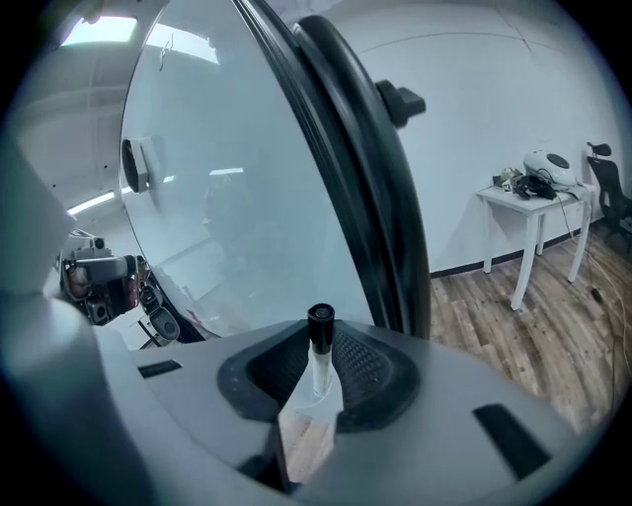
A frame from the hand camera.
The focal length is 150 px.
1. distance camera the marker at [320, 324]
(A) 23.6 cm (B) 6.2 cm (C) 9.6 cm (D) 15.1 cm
C
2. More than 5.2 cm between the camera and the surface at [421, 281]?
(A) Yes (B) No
A
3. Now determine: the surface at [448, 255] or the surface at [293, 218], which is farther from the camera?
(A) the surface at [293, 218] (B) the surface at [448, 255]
B
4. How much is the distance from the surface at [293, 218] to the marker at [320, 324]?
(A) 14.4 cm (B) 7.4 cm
B
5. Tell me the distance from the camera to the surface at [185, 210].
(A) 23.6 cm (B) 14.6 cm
B
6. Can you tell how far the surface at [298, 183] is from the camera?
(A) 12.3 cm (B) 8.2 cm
B
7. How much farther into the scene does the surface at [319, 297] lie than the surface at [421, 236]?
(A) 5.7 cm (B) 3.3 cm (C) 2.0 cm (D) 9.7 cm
A
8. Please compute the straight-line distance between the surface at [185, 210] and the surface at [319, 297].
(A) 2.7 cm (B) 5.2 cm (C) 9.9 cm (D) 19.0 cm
D
